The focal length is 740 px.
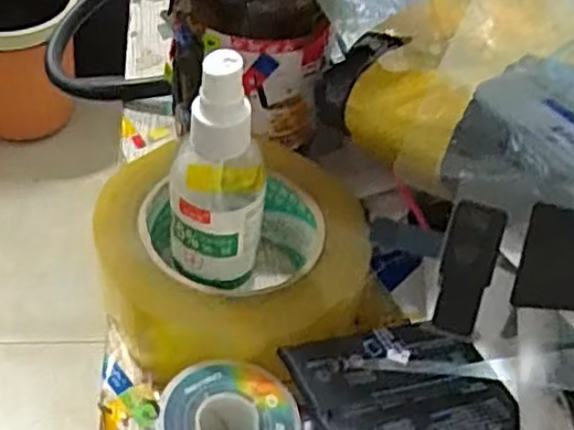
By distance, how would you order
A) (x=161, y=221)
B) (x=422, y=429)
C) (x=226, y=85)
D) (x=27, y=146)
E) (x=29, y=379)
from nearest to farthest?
(x=226, y=85)
(x=422, y=429)
(x=161, y=221)
(x=29, y=379)
(x=27, y=146)

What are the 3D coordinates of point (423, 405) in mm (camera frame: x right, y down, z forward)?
(50, 72, 299)

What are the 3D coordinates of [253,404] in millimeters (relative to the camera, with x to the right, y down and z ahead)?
(-14, 73, 294)

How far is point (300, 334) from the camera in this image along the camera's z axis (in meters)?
0.30

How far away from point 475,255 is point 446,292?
18mm

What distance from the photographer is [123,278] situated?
0.32 metres

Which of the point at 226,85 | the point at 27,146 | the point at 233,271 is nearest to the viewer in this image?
the point at 226,85

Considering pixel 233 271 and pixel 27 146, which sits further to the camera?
pixel 27 146

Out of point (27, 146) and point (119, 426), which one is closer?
point (119, 426)

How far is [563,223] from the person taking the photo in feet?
0.94

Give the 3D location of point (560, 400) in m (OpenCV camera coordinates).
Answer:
(0.103, 0.071, 0.309)

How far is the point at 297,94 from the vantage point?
14.84 inches

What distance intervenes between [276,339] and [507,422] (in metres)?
0.09

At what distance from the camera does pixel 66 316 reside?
122.2cm

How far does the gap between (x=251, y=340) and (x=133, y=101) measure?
21.6cm

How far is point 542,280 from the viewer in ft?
0.92

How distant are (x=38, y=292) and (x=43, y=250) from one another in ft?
0.32

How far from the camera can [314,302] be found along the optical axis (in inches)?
12.16

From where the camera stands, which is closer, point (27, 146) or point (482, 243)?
point (482, 243)

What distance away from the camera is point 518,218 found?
28.7 centimetres

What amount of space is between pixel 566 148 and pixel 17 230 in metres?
1.23

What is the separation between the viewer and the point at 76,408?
110.5 centimetres

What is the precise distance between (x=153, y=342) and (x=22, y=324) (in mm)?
967
